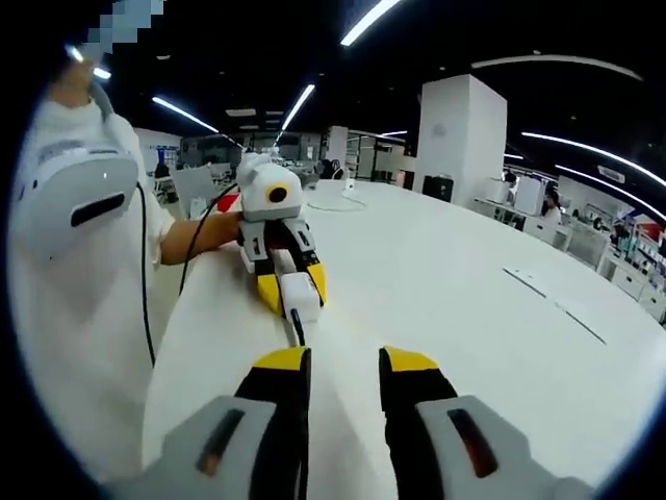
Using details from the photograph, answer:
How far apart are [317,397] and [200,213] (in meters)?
1.51

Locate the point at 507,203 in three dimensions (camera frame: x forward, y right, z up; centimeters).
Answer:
(202.6, 190.8, 59.2)

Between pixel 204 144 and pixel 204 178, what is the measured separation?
5379mm

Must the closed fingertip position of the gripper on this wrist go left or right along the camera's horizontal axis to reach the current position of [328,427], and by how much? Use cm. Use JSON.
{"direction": "left", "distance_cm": 2.3}

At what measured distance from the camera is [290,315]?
0.699 feet

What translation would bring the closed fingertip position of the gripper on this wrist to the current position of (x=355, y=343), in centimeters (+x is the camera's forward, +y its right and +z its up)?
(7.5, -0.1, -3.2)

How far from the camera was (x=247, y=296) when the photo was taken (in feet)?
0.83

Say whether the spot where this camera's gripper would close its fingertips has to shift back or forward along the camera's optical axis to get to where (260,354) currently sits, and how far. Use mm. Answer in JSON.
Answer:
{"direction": "forward", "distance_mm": 47}

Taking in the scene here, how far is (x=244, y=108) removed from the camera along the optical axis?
174.82 inches

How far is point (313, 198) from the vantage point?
879mm

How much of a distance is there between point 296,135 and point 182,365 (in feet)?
22.19

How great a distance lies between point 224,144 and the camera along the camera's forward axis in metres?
5.06

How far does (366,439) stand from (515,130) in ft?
18.14

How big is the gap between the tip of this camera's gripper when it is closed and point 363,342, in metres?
0.08

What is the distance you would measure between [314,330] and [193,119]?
6857 millimetres

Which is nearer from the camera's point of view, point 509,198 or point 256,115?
point 509,198

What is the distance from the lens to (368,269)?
1.154 feet

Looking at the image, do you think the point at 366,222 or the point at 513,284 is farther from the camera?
the point at 366,222

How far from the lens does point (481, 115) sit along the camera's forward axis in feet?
6.94

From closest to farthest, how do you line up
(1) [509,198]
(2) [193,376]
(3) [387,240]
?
(2) [193,376], (3) [387,240], (1) [509,198]

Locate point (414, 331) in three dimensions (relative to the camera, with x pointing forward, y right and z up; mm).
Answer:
(221, 76, -85)

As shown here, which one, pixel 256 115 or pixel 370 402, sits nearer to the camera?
pixel 370 402

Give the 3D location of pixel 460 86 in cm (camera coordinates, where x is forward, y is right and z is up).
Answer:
(204.0, 157.6, 228.3)

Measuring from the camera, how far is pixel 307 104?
465.1 cm

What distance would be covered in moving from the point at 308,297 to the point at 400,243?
0.31 metres

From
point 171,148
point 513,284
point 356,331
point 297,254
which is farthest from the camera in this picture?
point 171,148

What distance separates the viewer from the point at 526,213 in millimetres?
1701
